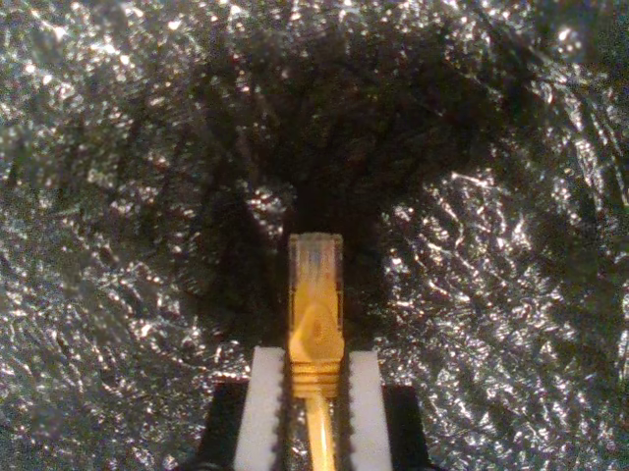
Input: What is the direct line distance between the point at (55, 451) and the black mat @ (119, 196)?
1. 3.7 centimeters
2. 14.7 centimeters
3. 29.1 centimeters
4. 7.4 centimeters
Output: 4
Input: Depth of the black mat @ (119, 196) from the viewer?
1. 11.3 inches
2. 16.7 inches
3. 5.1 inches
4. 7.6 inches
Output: 3
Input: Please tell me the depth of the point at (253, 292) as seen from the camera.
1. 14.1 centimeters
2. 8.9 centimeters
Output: 1
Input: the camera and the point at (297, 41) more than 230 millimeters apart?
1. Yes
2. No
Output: 2
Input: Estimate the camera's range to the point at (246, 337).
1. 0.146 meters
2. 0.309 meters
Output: 1
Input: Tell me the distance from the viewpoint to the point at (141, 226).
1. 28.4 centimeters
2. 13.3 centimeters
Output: 2
